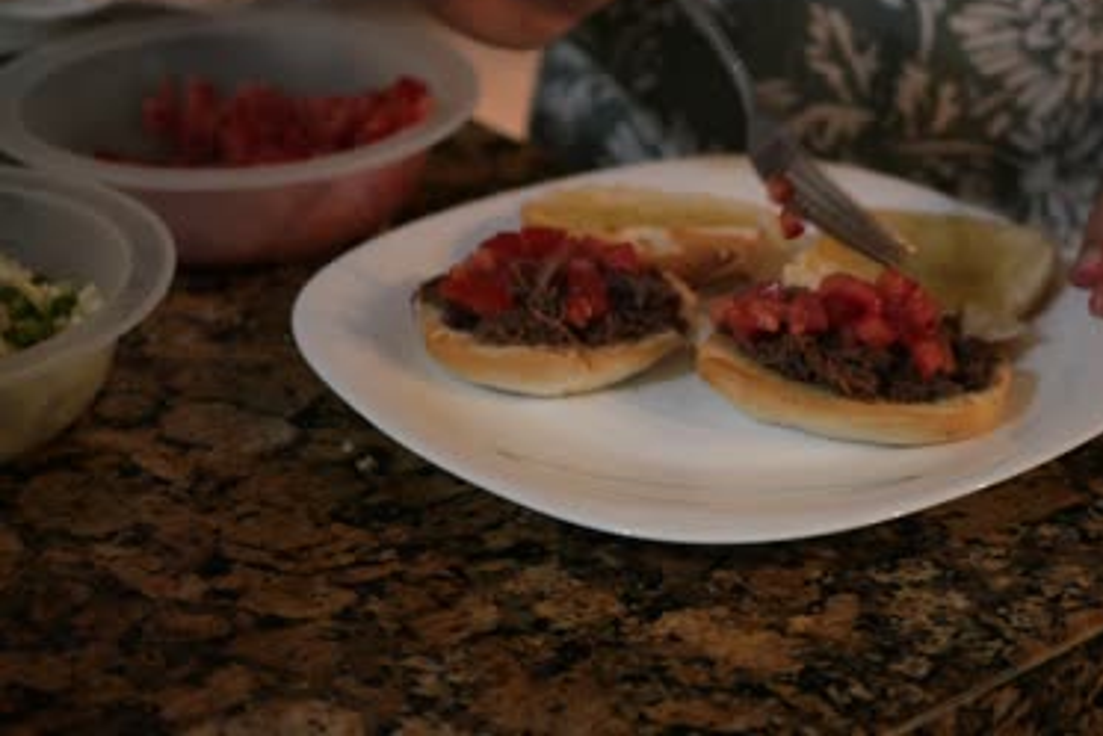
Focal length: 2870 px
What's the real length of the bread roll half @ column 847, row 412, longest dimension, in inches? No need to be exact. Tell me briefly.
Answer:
The overall length of the bread roll half @ column 847, row 412 works out to 4 inches.
